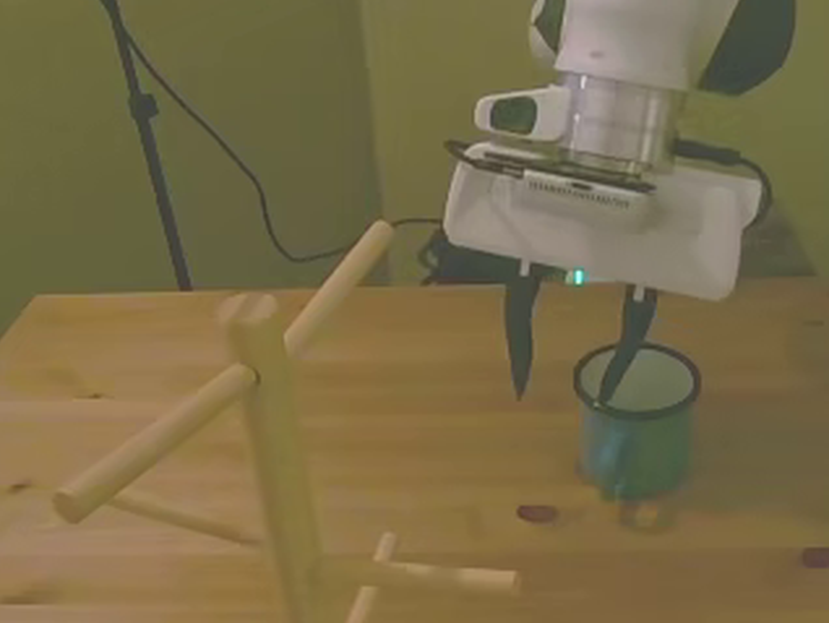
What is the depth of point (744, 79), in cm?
71.4
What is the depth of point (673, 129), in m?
0.645
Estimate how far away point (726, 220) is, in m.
0.643
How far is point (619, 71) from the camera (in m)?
0.616
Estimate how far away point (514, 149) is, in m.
0.662
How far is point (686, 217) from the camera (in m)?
0.653
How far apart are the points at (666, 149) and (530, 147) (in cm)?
8.6
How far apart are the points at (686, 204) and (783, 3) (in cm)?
16.5
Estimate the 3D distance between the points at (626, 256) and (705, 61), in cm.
15.6
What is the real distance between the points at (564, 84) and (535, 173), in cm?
6.3
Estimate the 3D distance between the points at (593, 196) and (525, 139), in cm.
5.8
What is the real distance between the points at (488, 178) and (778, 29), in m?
0.222
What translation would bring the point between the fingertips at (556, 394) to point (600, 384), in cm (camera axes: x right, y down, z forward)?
2.9, -0.8, -2.3
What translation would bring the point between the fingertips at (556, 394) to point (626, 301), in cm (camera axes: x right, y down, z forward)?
4.4, -6.4, -4.2
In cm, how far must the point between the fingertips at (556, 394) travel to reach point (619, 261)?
11.1
